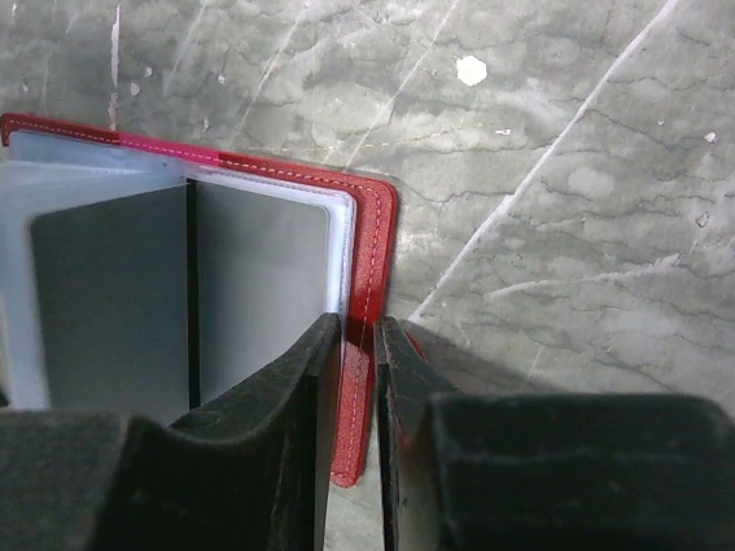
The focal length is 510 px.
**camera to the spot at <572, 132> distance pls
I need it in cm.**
11.9 cm

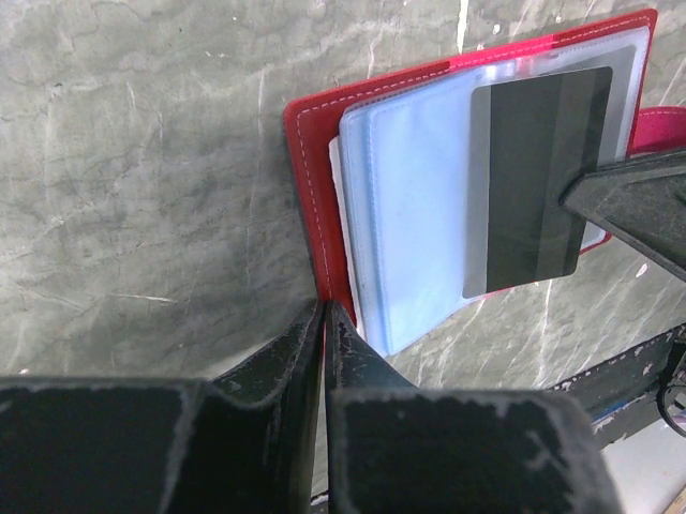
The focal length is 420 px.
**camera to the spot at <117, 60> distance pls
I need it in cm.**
9.4 cm

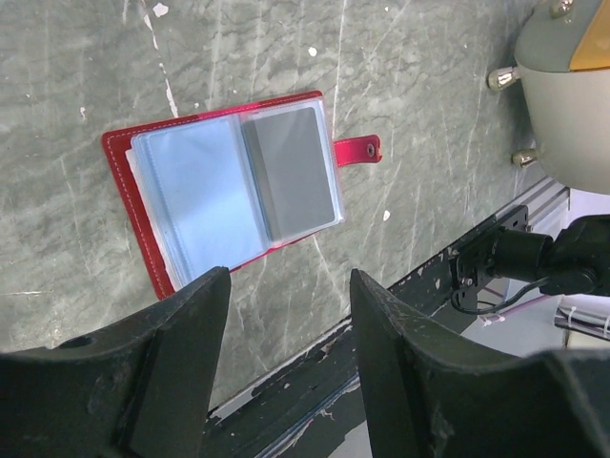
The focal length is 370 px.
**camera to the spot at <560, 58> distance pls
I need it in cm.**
36.7 cm

